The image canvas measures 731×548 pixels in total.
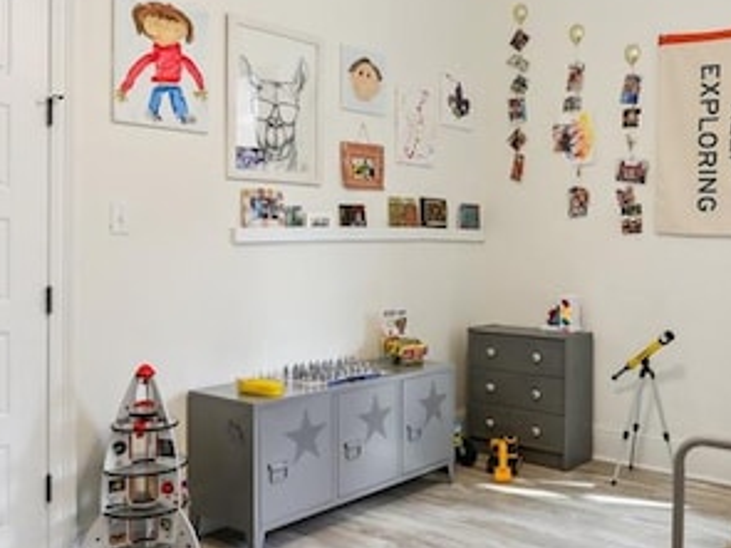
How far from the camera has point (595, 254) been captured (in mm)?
4224

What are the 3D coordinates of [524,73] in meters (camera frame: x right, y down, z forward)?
(0.92, -1.15, 4.50)

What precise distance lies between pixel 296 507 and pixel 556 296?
1984 mm

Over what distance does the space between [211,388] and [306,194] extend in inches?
38.6

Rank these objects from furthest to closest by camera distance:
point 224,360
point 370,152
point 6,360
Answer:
point 370,152 → point 224,360 → point 6,360

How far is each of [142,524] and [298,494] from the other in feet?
1.86

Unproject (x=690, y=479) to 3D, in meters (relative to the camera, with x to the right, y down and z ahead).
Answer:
(1.61, 1.02, 3.85)

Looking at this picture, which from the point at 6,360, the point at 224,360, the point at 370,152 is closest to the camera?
the point at 6,360

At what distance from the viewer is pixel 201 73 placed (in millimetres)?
3266

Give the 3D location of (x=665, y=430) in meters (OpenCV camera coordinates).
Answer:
(1.53, 0.79, 3.97)

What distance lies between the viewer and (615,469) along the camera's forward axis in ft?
12.8

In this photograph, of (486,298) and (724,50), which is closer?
(724,50)

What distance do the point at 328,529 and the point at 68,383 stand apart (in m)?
1.16

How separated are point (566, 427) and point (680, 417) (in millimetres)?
574

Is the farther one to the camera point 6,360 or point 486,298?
point 486,298

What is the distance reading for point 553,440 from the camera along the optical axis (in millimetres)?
4055

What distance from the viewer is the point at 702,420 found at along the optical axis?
3841 mm

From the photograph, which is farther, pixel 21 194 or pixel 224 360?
pixel 224 360

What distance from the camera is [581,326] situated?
4.28 metres

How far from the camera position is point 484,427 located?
431 centimetres

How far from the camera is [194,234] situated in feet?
10.7

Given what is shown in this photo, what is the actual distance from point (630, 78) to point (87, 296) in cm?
282

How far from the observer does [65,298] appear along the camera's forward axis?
288 cm
